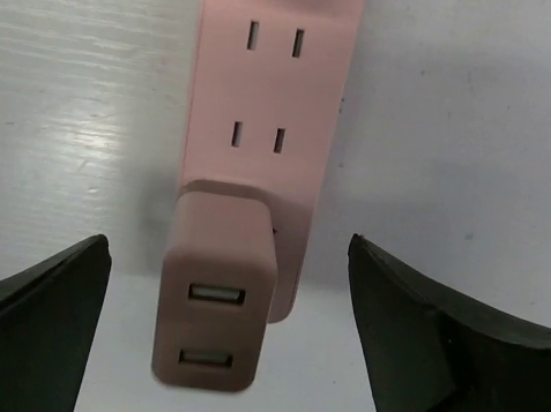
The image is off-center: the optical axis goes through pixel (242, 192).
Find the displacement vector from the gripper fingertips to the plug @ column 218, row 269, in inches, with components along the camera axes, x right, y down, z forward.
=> 0.0, -0.1, -2.0
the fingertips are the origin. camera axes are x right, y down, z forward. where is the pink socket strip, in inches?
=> 0.6, -2.3, -1.0
